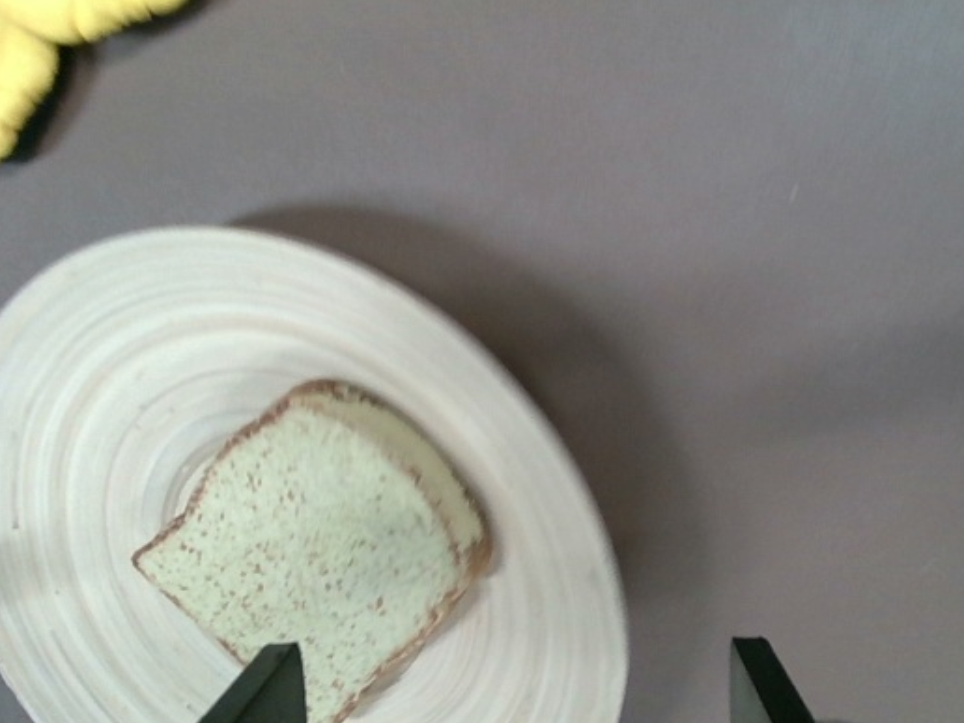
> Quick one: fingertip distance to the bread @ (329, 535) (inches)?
The fingertips are 5.6 inches from the bread @ (329, 535).
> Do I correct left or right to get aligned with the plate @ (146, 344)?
Confirmed: left.
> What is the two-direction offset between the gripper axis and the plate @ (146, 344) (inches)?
To center the plate @ (146, 344) on the tool axis, the gripper moves 6.0 inches to the left and 2.5 inches up.
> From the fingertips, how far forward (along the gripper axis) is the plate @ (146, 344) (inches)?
The plate @ (146, 344): 5.0 inches.
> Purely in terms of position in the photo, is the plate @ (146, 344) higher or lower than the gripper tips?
The plate @ (146, 344) is higher in the photo.
